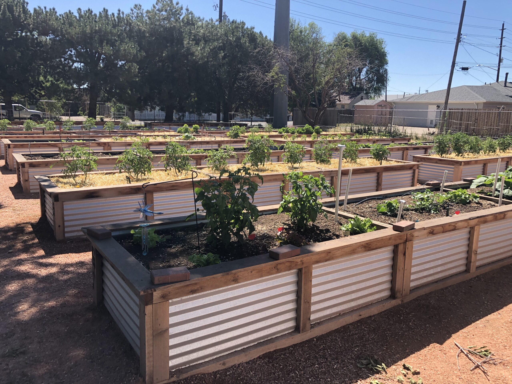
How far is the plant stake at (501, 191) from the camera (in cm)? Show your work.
Opposite edges: (503, 176), (499, 206)
Physical size ≈ 38.3 cm
Apparent size = √((503 - 499)² + (206 - 176)²) = 30 px
Focal length ≈ 410 px
Depth = focal length · physical size / apparent size = 410 · 38.3 / 30 = 523.4 cm
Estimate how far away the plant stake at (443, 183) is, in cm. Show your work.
Opposite edges: (446, 170), (440, 192)
Physical size ≈ 31.4 cm
Apparent size = √((446 - 440)² + (192 - 170)²) = 23 px
Depth = focal length · physical size / apparent size = 410 · 31.4 / 23 = 559.7 cm
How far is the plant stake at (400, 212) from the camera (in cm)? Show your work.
Opposite edges: (403, 199), (396, 222)
Physical size ≈ 24.0 cm
Apparent size = √((403 - 396)² + (222 - 199)²) = 24 px
Depth = focal length · physical size / apparent size = 410 · 24.0 / 24 = 410.0 cm
